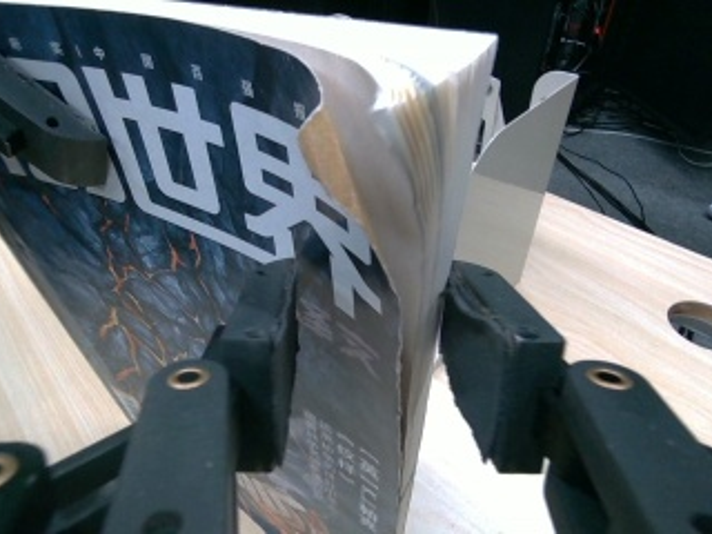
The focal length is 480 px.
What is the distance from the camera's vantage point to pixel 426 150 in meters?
0.068

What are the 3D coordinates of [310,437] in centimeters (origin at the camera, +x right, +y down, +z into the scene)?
(-1.4, 5.3, 14.9)

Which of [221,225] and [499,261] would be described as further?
[499,261]

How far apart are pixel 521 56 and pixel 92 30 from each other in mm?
1816

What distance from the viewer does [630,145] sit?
1883mm

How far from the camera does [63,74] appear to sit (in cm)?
10.4

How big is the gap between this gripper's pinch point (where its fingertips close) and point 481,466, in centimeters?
22.1

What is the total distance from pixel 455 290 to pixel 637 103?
7.100 ft

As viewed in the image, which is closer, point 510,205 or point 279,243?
point 279,243

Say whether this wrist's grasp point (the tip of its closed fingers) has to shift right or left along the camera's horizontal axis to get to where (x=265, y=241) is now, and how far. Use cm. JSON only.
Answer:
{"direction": "left", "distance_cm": 2.1}

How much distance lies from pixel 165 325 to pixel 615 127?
86.51 inches

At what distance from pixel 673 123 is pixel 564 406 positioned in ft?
6.669

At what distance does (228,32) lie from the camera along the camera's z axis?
7.4 centimetres

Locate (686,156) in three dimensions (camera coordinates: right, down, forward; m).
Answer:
(1.198, -0.400, 1.820)

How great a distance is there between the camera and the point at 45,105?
4.32 inches

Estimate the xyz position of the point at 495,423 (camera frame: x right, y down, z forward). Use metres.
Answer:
(0.021, 0.024, 0.075)

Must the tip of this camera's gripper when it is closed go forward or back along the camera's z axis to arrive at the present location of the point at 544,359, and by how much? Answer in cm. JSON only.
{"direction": "back", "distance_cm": 4.1}

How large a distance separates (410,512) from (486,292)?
0.746 feet

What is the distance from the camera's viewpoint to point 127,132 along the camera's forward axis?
0.335 feet

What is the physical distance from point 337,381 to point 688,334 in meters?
0.367

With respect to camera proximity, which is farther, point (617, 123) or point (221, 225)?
point (617, 123)

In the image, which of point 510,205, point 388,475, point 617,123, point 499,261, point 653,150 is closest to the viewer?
point 388,475

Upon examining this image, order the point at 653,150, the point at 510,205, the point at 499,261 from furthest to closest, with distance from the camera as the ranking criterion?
the point at 653,150 → the point at 499,261 → the point at 510,205

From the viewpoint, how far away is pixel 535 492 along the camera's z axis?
0.279 meters

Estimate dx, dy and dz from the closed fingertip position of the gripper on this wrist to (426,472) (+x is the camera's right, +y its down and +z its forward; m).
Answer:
(0.039, 0.114, 0.175)

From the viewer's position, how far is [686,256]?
1.408 feet

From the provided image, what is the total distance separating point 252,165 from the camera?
88mm
